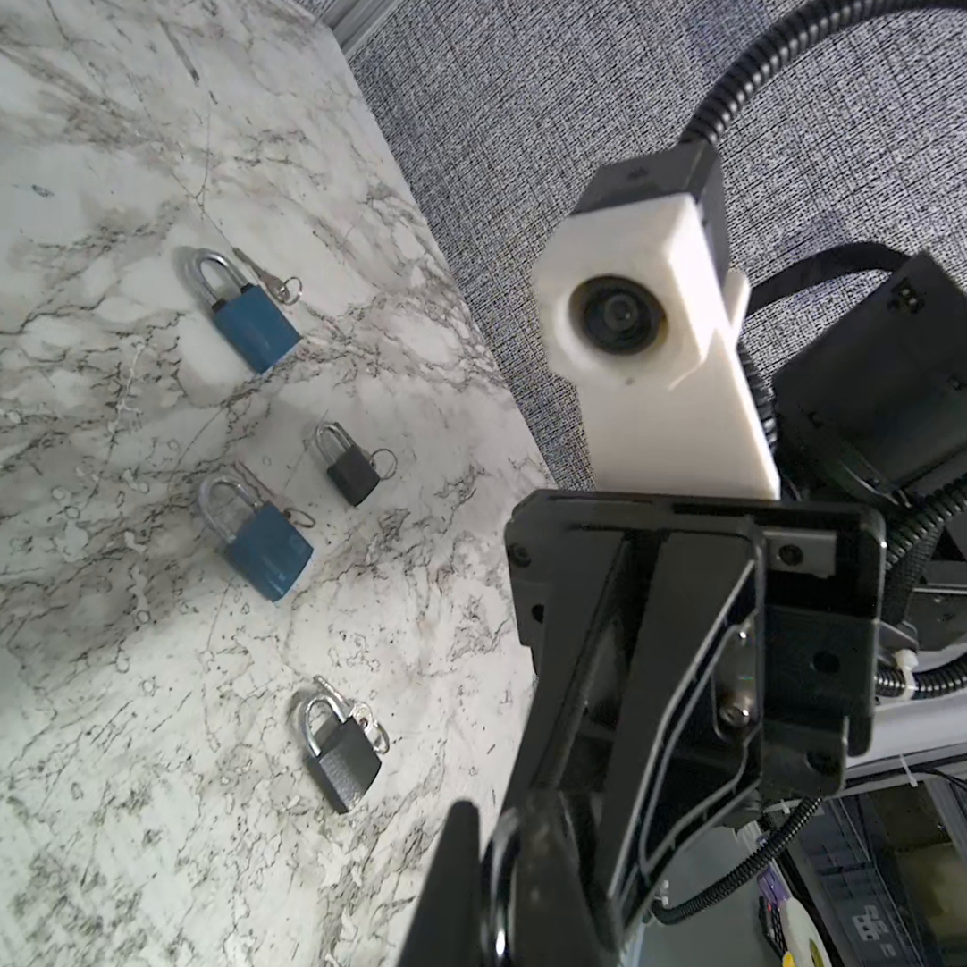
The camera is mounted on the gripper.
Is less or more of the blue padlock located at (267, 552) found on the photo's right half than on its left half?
Less
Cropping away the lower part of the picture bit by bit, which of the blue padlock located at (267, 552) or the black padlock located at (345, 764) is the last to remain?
The blue padlock
